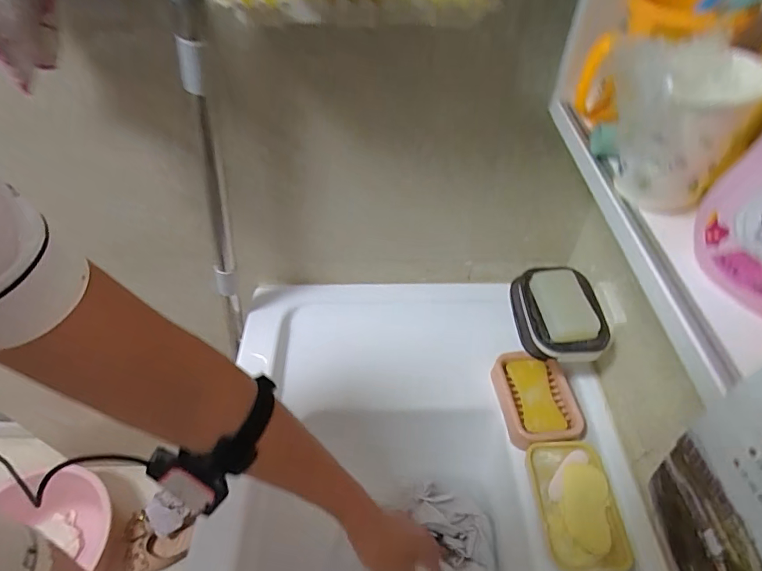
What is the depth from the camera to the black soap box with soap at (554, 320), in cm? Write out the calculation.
Edges: (513, 317), (607, 317)
Real size across the view ≈ 11.4 cm
Apparent size = 607 − 513 = 94 px
Focal length ≈ 440 px
Distance = focal length × real size ÷ apparent size = 440 × 11.4 ÷ 94 = 53.4 cm
